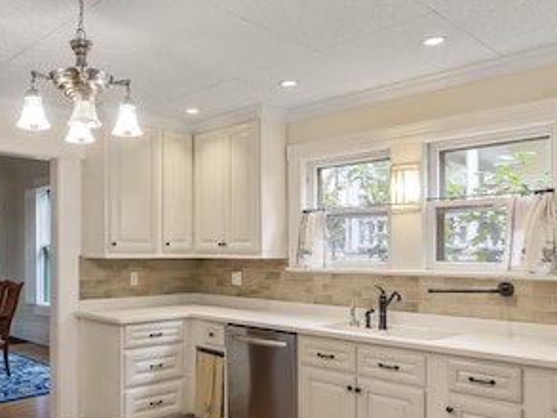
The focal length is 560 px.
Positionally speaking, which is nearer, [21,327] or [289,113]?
[289,113]

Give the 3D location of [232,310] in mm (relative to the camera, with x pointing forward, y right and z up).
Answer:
(4463, -381, -815)

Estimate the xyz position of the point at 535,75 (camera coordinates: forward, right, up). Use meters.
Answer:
(3.40, 1.30, 0.69)

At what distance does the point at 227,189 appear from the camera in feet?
14.3

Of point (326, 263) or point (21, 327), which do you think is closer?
point (326, 263)

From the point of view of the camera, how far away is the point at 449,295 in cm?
359

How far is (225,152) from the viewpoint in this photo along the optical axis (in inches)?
173

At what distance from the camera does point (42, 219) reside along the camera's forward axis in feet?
23.1

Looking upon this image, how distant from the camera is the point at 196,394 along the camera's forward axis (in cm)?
397

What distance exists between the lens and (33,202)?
7064 millimetres

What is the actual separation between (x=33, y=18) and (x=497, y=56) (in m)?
2.41

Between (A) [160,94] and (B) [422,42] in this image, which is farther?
(A) [160,94]

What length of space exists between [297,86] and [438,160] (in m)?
0.98

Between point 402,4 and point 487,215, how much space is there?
58.9 inches

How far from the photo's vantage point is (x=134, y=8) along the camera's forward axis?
2.40m

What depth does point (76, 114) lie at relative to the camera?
2108 mm

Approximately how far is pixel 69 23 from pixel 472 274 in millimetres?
2569

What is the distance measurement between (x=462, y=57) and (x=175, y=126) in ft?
6.92

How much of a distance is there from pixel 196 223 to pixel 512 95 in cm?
228

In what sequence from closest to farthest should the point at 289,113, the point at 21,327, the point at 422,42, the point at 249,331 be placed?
1. the point at 422,42
2. the point at 249,331
3. the point at 289,113
4. the point at 21,327

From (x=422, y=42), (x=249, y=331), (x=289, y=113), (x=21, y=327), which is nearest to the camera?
(x=422, y=42)

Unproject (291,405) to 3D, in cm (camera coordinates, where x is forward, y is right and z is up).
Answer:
(344, 7, -121)

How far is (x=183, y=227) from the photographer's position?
4.46m
